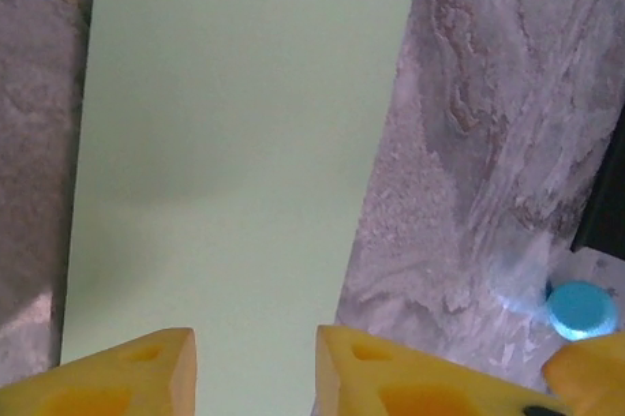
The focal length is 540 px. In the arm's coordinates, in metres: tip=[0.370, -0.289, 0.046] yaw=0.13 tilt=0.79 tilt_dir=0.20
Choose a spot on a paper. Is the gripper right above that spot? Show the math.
Paper: pixel (234, 168)
Where the gripper would land: (152, 283)
Gap right in the image ≈ 0.023 m
Gap up in the image ≈ 0.019 m
Image right, in the arm's axes = (cos(yaw), sin(yaw)) = (cos(0.13), sin(0.13)) = (0.992, 0.130)
Image up, in the arm's axes = (-sin(yaw), cos(yaw)) = (-0.130, 0.992)
Move = gap right · image right + gap up · image up = 0.023 · (0.992, 0.130) + 0.019 · (-0.130, 0.992) = (0.020, 0.022) m
New position = tip + move = (0.370, -0.289) + (0.020, 0.022) = (0.390, -0.267) m
Distance to move = √(0.020² + 0.022²) = 0.030 m
Lined up (within 0.02 m)? 0.030 ≥ 0.02, so no
